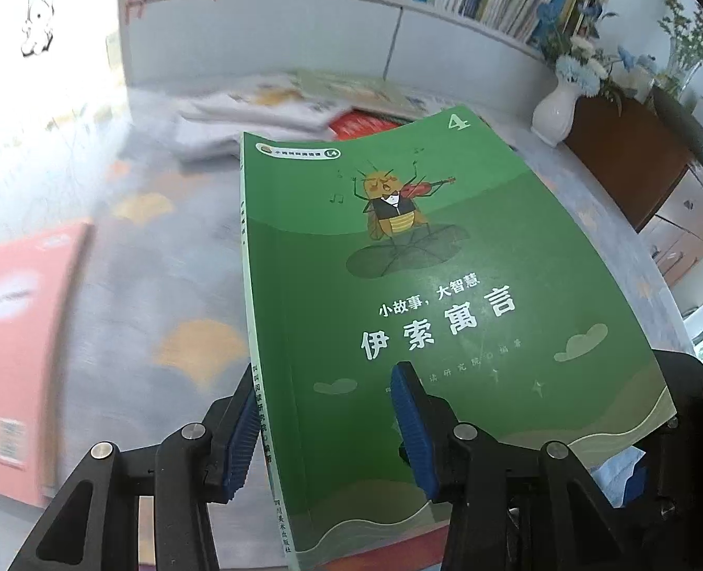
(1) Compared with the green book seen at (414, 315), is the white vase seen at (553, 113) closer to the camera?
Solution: Nope
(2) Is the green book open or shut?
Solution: Shut
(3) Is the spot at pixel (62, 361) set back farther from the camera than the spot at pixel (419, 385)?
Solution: Yep
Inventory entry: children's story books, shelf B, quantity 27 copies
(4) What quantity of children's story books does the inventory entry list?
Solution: The entry lists 27 copies.
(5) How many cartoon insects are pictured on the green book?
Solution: One
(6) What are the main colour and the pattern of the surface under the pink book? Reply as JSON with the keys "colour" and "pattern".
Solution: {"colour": "grey-blue", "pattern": "yellowish leaf-like shapes"}
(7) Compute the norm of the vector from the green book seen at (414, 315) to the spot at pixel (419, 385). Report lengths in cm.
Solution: 5.9 centimeters
